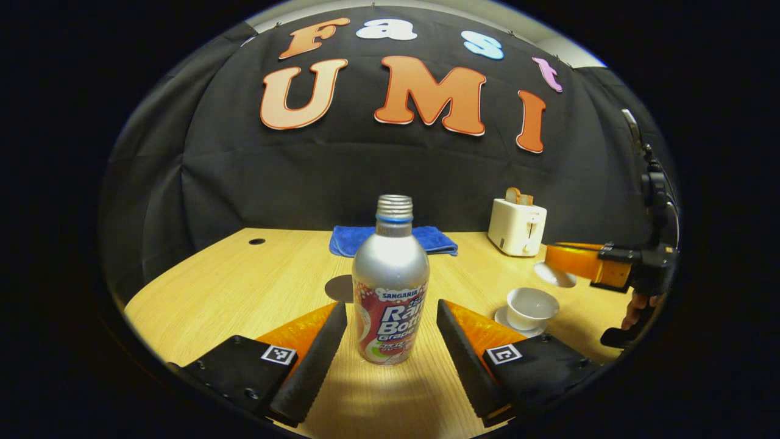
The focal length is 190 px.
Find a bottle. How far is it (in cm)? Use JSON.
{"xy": [391, 269], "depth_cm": 12.0}
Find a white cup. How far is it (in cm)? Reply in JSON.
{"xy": [532, 308], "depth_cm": 19.3}
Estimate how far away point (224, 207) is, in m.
0.494
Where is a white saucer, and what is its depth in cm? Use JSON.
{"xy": [499, 317], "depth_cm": 19.5}
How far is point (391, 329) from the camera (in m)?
0.131
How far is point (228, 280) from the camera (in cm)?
25.7
